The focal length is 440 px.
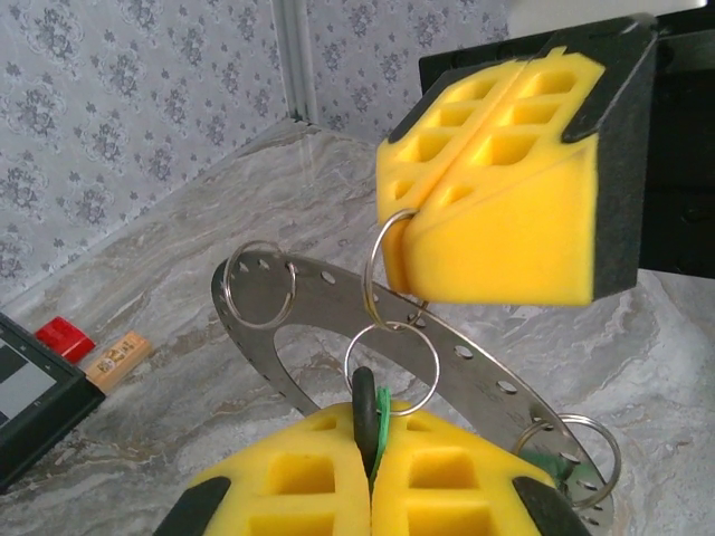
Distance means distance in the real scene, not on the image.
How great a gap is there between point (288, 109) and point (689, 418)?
0.774 metres

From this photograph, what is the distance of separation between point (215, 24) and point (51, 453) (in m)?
0.591

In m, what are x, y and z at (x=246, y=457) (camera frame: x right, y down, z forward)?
(-0.019, 0.030, 0.069)

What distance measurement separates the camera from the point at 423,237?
80 mm

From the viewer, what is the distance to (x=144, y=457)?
0.372 meters

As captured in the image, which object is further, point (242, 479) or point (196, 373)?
point (196, 373)

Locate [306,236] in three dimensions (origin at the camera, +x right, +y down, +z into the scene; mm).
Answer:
(-73, -42, 572)

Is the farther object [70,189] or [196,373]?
[70,189]

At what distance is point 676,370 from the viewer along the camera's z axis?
41.8 centimetres

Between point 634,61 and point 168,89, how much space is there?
0.657 m

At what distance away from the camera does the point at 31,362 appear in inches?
15.55

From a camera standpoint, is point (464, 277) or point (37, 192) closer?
point (464, 277)

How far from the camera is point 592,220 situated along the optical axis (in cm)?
8.2

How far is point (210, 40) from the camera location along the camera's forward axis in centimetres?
64.6

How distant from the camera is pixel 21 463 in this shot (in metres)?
0.363

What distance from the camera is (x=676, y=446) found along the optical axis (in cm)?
36.7

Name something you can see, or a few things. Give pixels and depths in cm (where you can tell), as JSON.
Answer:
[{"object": "keyring", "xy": [370, 293]}, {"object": "key", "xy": [382, 411], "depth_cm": 8.0}]

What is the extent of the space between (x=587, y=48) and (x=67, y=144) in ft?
1.952
